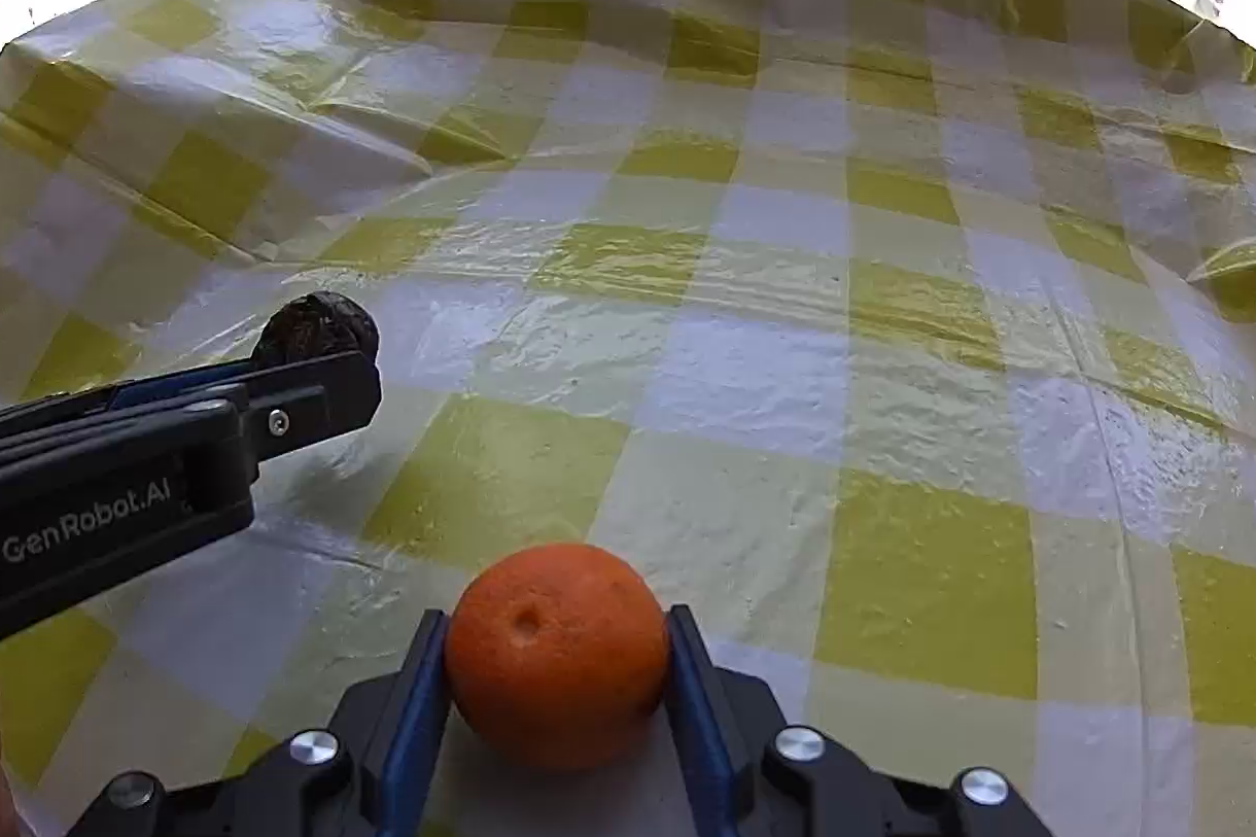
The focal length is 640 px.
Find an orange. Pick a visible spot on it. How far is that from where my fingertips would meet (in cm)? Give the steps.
Where the fingertips would meet: at (565, 647), depth ≈ 12.9 cm
Orange: at (556, 654), depth ≈ 9.7 cm
Ahead = object depth - fingertip depth = 9.7 - 12.9 = -3.2 cm
Right of the fingertips ≈ -0.2 cm
Down from the fingertips ≈ -0.8 cm
Straight-line distance = √(ahead² + right² + down²) = √((-3.2)² + (-0.2)² + (-0.8)²) = 3.3 cm
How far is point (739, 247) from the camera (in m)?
0.230
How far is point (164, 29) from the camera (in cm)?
26.1
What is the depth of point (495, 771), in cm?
11.6
